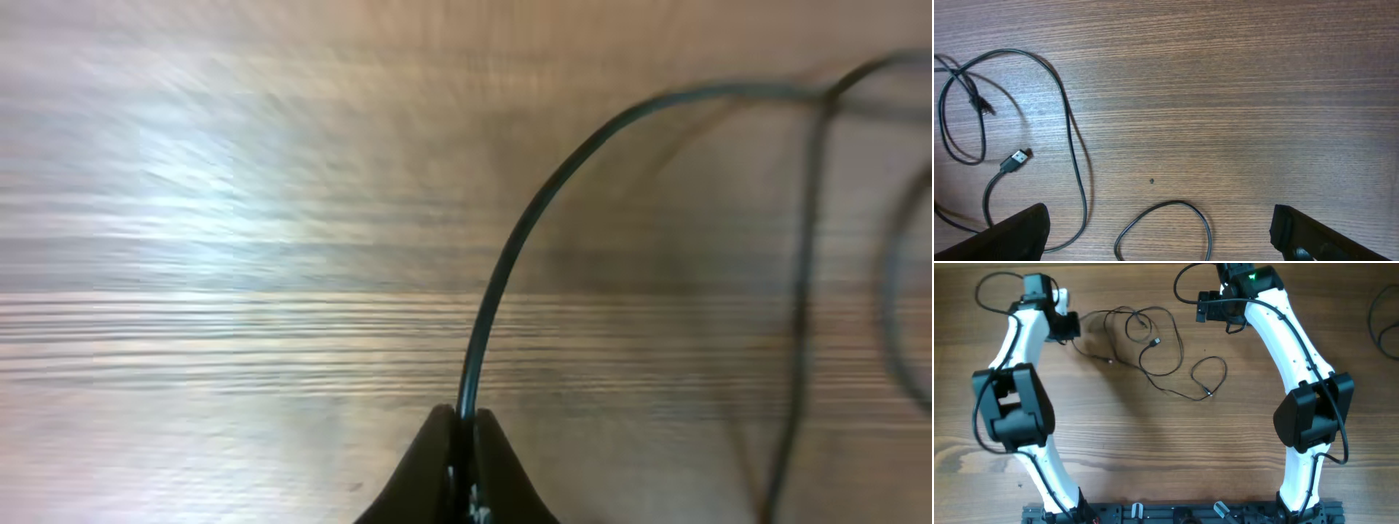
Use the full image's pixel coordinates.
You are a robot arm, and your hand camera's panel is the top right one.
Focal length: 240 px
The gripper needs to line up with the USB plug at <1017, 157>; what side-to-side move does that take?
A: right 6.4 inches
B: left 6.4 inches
B
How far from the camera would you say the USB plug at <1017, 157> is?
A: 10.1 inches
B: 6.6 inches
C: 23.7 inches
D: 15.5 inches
A
